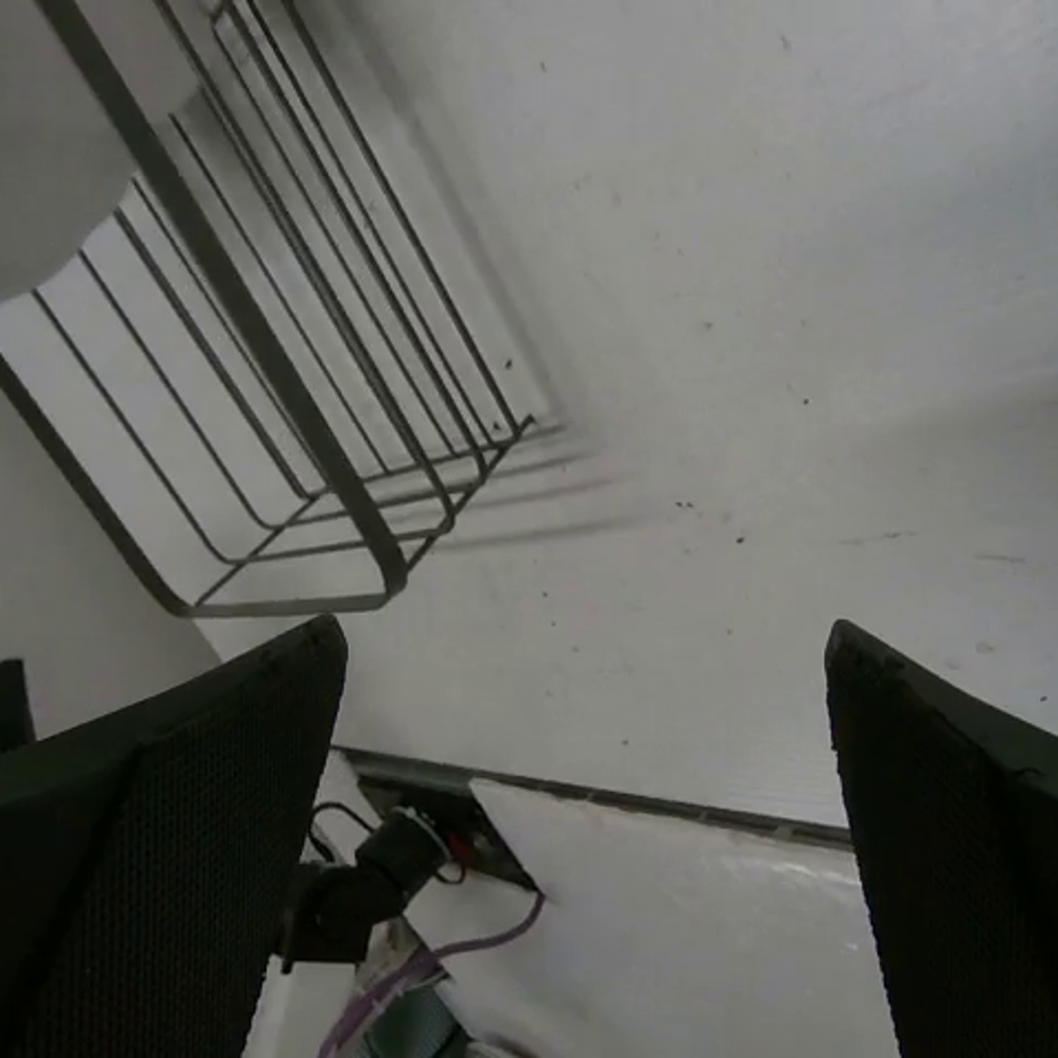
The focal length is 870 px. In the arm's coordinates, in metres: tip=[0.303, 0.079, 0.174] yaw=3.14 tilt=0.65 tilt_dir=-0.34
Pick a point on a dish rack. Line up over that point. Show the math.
Dish rack: pixel (289, 375)
Going straight down, the gripper lands at: (918, 317)
Error right in the image ≈ -0.150 m
Error up in the image ≈ -0.018 m
Image right, in the arm's axes = (cos(yaw), sin(yaw)) = (cos(3.14), sin(3.14)) = (-1.000, 0.002)
Image up, in the arm's axes = (-sin(yaw), cos(yaw)) = (-0.002, -1.000)
Move = error right × image right + error up × image up = -0.150 × (-1.000, 0.002) + (-0.018) × (-0.002, -1.000) = (0.150, 0.018) m
Target = tip + move = (0.303, 0.079) + (0.150, 0.018) = (0.453, 0.097) m
Length of the move = √(0.150² + 0.018²) = 0.151 m
Lined up before moving (within 0.02 m)? 0.151 ≥ 0.02, so no
